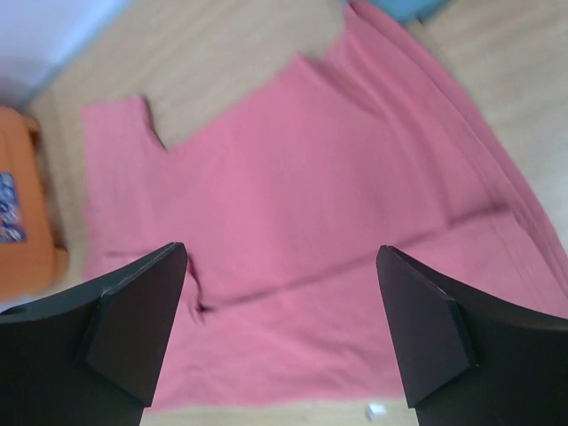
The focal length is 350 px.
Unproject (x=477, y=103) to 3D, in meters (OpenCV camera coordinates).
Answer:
(0.166, -0.095, 0.298)

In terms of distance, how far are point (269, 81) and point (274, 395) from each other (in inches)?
14.57

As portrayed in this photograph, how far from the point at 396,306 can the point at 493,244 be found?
0.715ft

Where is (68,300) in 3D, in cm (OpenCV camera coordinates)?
(-5.3, 2.1, 8.4)

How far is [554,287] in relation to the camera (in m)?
0.276

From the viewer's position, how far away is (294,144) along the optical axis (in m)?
0.385

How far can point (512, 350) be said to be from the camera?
62 millimetres

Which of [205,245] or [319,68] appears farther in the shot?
[205,245]

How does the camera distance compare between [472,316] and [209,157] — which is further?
[209,157]

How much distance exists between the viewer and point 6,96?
67.2 cm

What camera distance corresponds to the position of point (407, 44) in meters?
0.318

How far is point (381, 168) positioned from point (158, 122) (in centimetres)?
32.5

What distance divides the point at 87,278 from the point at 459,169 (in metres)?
0.594

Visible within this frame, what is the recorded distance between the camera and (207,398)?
0.470 m

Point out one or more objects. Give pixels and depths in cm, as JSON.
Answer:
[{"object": "shirt", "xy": [302, 204], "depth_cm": 38.3}]

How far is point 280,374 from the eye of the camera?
40.9 cm

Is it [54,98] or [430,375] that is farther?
[54,98]

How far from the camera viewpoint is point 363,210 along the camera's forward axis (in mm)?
350
